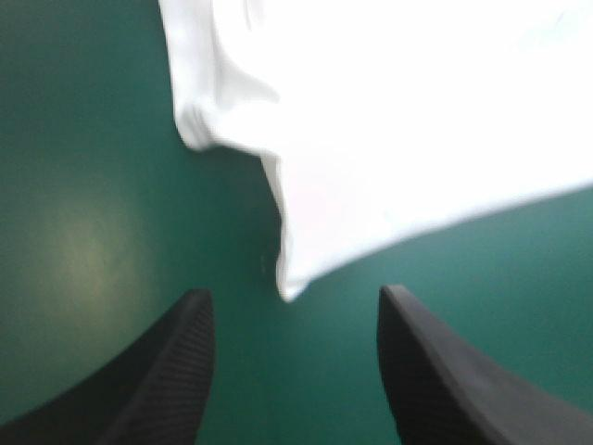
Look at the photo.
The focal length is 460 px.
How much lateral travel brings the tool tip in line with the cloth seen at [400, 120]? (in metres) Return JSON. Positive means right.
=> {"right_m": 0.050}
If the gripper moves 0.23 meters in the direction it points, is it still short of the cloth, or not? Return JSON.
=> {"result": false}
